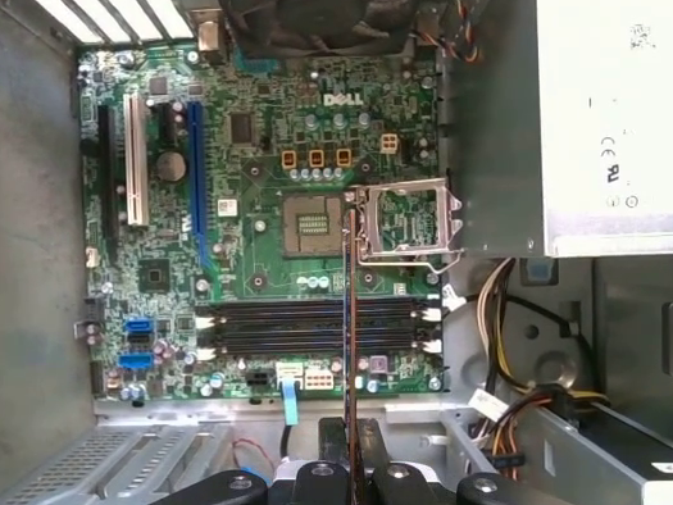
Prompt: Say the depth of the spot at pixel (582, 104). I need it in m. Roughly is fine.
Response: 0.21 m from the camera.

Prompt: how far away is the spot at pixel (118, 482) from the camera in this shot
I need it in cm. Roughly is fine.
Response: Close to 25 cm.

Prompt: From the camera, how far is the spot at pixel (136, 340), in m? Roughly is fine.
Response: I'd estimate 0.33 m.

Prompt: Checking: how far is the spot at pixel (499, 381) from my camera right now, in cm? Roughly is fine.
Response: The camera is 35 cm from the spot at pixel (499, 381).

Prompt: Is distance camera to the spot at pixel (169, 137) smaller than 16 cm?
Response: No.

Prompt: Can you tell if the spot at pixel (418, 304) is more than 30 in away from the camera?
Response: No.

